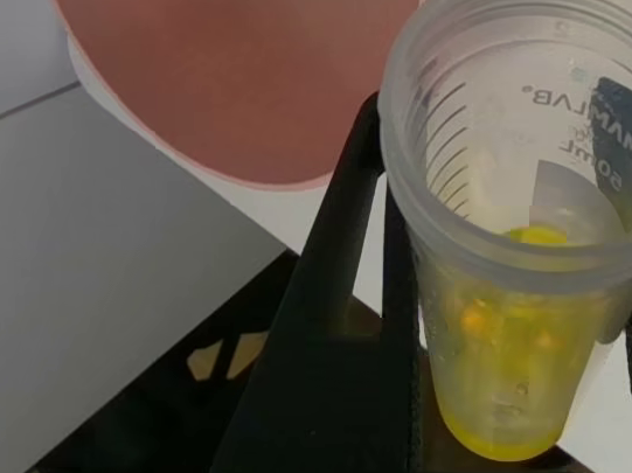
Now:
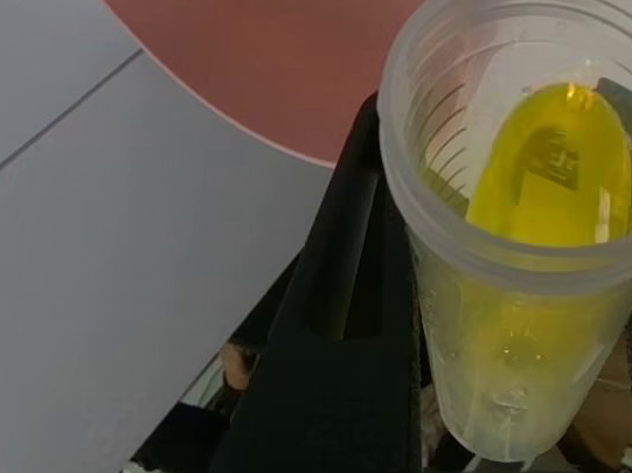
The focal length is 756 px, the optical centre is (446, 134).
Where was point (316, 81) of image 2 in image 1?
[246, 114]
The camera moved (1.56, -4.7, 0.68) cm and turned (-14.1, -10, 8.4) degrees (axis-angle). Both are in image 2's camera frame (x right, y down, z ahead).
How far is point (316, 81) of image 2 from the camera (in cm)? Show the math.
In image 1: (246, 114)
Lens distortion: small
Corrected for the turn = (246, 114) rotated by (14.1, 10, -8.4) degrees = (364, -53)
Parallax in y = -53 − 81 = -134 px
Pixels from centre = -53 − 134 = -187 px
Depth = (focal length × move down − pixels from centre × move ahead) ÷ parallax = (756 × (-4.7) − (-187) × 0.68) ÷ (-134) = (-3553.2 − (-127.16)) ÷ (-134) = -3426.04 ÷ (-134) = 25.6 cm
